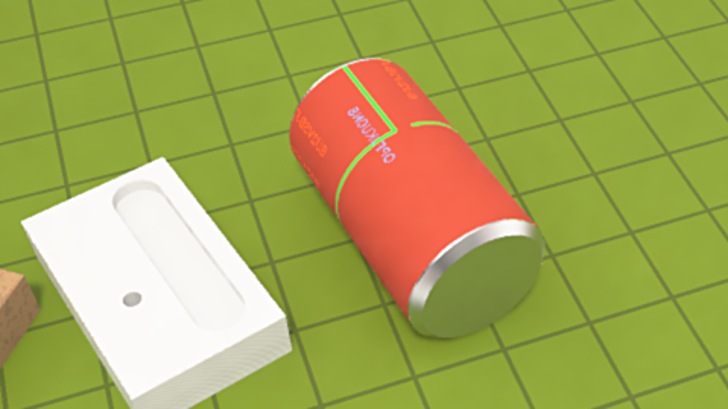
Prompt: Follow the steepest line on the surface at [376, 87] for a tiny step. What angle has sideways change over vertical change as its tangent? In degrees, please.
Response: 84°

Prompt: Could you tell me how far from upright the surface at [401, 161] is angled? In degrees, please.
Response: 75°

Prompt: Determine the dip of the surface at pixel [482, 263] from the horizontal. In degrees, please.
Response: 90°

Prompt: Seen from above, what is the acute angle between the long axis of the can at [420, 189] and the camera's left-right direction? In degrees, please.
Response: 63°

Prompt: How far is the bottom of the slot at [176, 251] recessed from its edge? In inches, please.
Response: 0.3 inches

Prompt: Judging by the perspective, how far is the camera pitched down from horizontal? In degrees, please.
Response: 48°

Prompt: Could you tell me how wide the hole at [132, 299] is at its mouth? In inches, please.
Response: 0.3 inches

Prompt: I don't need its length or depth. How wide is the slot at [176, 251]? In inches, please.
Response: 0.9 inches

